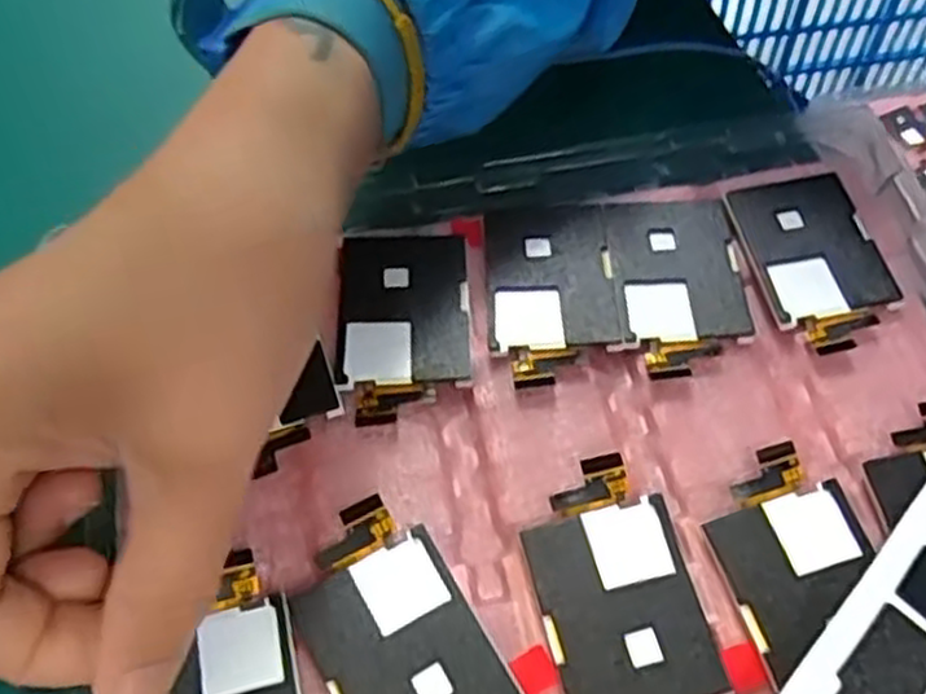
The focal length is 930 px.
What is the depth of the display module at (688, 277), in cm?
25.8
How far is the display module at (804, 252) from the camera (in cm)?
26.2
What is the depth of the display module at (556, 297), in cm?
25.6
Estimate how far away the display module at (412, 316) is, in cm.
25.2
